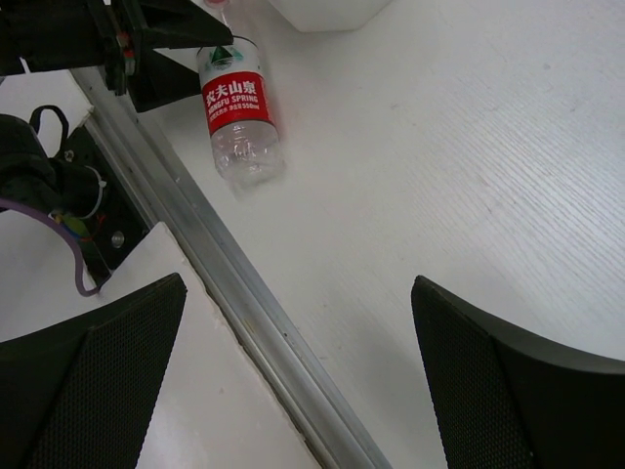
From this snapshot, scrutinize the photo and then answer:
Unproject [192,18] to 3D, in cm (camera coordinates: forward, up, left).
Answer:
(31.7, 18.6, 10.0)

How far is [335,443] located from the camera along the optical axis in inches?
13.28

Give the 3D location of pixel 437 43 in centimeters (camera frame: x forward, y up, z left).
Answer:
(33.6, 17.4, -11.0)

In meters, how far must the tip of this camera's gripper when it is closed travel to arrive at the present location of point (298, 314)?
0.220

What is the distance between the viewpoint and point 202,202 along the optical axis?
0.421 m

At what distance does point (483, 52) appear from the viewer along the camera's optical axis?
32.0cm

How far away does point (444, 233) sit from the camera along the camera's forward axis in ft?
1.040

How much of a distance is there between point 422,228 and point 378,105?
0.400 ft

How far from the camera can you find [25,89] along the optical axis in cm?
56.3

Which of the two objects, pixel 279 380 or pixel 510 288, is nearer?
pixel 510 288

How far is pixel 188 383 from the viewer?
39.7 centimetres

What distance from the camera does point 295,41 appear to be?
39.3 cm

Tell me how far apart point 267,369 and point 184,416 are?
11.0cm

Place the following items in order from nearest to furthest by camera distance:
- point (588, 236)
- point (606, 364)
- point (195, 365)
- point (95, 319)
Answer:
point (606, 364) < point (95, 319) < point (588, 236) < point (195, 365)

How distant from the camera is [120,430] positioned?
0.101 metres

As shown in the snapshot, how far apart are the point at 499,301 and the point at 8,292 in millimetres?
623

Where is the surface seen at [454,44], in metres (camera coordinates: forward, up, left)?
(0.330, 0.171, -0.124)

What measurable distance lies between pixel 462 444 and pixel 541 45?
326 mm

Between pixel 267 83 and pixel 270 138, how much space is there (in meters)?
0.083

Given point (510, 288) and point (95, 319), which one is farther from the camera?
point (510, 288)

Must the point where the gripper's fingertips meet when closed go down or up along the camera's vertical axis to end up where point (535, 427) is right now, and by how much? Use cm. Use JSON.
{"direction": "down", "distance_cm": 1.6}

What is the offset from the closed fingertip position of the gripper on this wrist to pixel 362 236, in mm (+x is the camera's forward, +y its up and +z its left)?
(195, 20, -51)

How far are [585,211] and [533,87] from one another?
10.6cm

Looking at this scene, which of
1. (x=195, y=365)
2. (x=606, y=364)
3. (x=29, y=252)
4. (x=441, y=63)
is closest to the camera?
(x=606, y=364)

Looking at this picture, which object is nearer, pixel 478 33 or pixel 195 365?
pixel 478 33

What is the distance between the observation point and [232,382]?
377 millimetres

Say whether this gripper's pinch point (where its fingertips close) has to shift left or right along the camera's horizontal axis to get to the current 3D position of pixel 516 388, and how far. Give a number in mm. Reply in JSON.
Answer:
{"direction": "right", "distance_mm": 45}
